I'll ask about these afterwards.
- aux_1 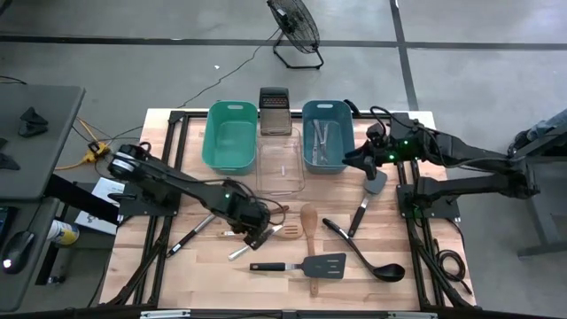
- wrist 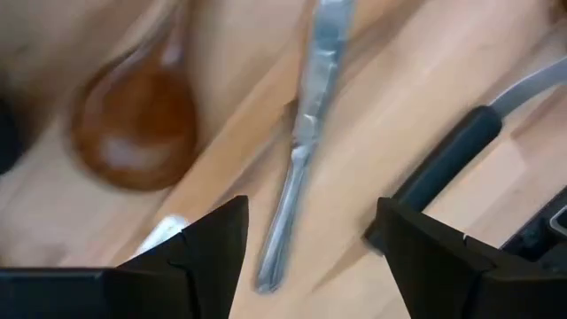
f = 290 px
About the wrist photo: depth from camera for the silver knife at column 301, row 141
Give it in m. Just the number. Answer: 0.173
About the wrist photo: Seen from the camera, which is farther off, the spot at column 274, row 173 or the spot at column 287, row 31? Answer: spot at column 274, row 173
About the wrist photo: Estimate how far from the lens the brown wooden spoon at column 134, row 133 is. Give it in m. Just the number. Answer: 0.138
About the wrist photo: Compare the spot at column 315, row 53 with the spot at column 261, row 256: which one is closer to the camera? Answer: spot at column 315, row 53
